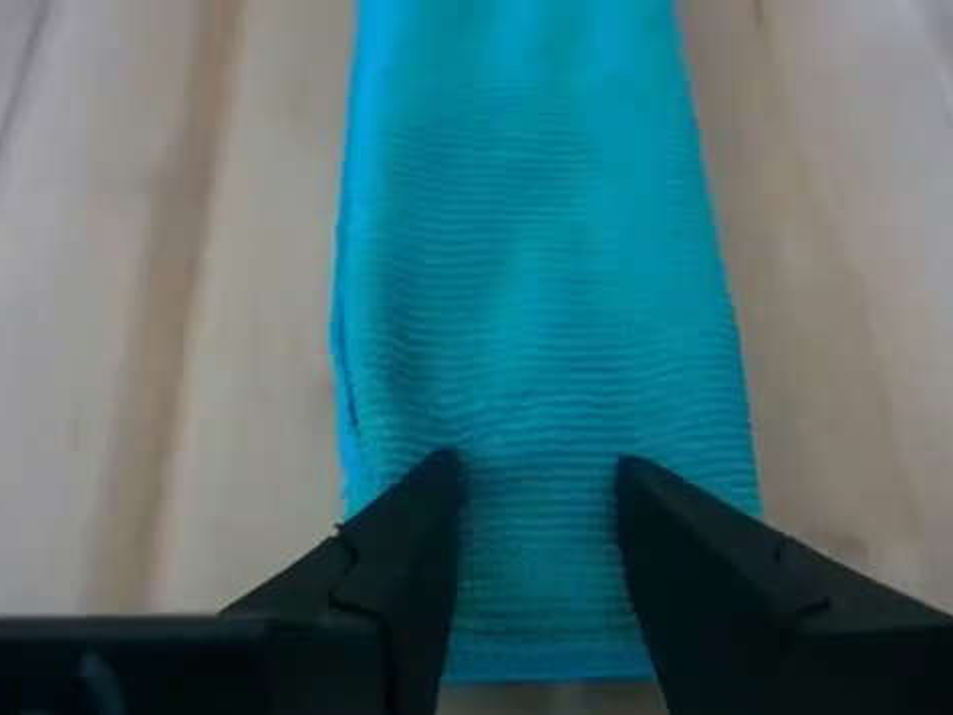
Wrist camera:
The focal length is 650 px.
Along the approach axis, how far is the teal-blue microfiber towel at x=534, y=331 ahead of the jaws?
That'd be 1.2 centimeters.
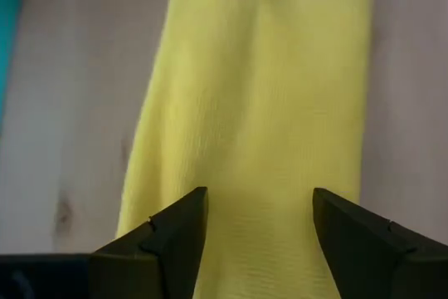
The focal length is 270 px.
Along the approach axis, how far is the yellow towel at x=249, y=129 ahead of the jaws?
That'd be 2.3 centimeters.
